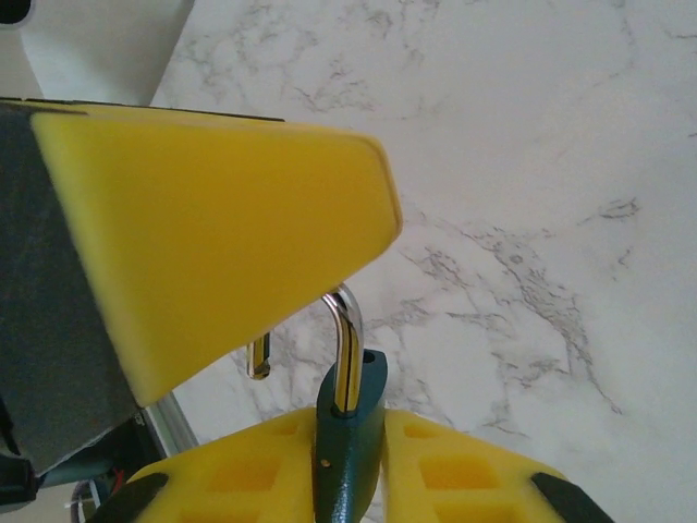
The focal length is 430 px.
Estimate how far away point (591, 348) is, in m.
0.169
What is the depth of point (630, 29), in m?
0.179
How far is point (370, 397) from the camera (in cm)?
8.1
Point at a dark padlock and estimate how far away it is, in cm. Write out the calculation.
Pixel: (351, 418)
Opposite edges: (317, 402), (384, 407)
Size in the image = sqrt((384 - 317)^2 + (407 - 402)^2) = 67 px
Actual size: about 1.3 cm
Distance from the camera = focal length * actual size / size in the image = 430 * 1.3 / 67 = 8.3 cm
